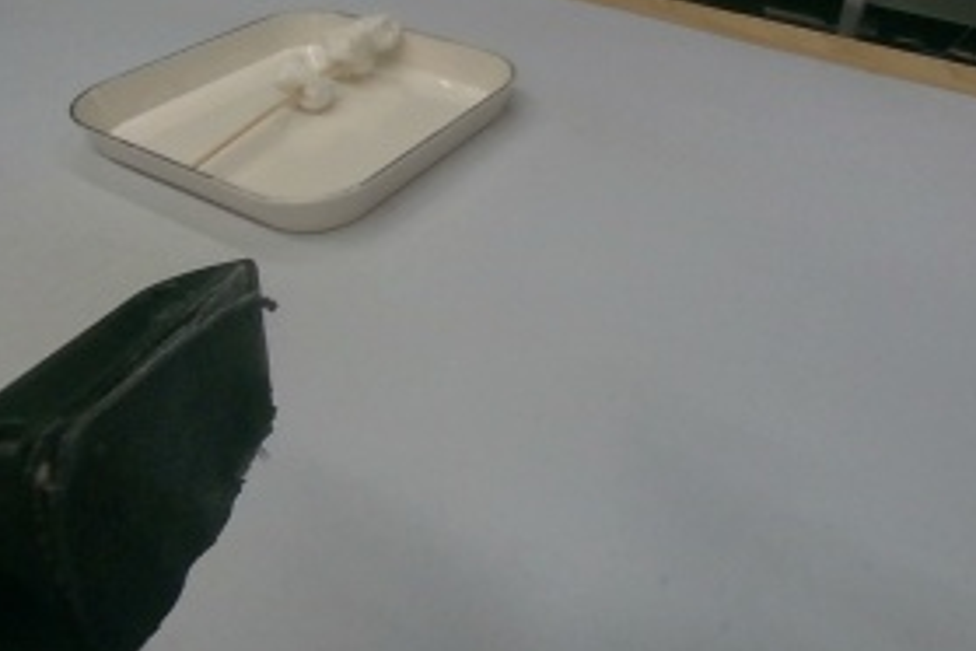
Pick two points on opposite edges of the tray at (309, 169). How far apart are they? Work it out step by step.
Physical size: about 15.5 cm
Edges: (156, 178), (479, 52)
Size in pixels = sqrt((479 - 156)^2 + (178 - 52)^2) = 347 px
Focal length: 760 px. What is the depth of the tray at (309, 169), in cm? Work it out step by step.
Depth = focal length * physical size / size in pixels = 760 * 15.5 / 347 = 33.9 cm
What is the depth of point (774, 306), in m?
0.255
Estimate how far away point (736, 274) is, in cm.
26.6
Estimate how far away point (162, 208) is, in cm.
28.7
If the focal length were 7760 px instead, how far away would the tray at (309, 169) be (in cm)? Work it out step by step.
Depth = focal length * physical size / size in pixels = 7760 * 15.5 / 347 = 346.6 cm
